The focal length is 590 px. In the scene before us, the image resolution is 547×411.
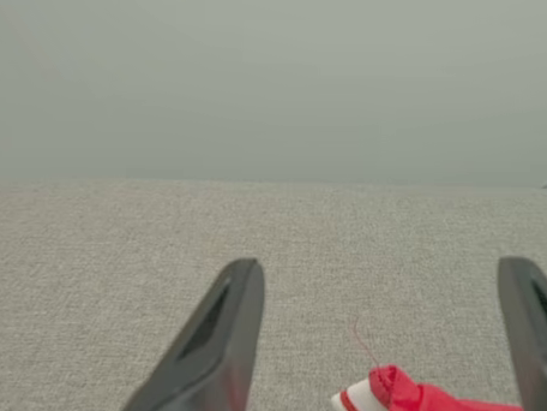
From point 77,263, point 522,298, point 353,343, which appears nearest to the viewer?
point 522,298

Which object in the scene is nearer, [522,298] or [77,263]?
[522,298]

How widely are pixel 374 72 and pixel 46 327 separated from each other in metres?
0.50

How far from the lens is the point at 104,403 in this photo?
0.25 metres

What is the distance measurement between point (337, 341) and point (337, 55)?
479 mm

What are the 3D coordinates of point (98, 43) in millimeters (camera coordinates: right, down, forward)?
(-190, -180, 715)

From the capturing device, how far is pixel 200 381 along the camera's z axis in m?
0.07

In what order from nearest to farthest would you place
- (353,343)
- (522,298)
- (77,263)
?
(522,298), (353,343), (77,263)

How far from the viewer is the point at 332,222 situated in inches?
14.85

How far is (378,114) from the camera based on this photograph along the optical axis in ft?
2.32

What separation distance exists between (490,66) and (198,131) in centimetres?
35.9

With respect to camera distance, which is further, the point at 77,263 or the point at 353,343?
the point at 77,263

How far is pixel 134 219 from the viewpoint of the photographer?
0.40 meters

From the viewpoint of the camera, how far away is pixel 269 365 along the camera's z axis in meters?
0.26

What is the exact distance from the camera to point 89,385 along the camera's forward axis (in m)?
0.26

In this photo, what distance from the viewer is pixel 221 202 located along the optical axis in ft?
1.36

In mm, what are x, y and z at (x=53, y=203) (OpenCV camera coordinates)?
(-142, -1, 425)

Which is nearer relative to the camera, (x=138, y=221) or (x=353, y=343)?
(x=353, y=343)

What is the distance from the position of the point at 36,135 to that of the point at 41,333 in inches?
20.88

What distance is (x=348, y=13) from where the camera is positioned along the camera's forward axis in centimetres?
66.2

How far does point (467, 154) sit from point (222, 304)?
2.224ft

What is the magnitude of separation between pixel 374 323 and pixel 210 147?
509 millimetres

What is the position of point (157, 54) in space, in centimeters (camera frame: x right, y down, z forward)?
(-12.6, -17.0, 71.1)
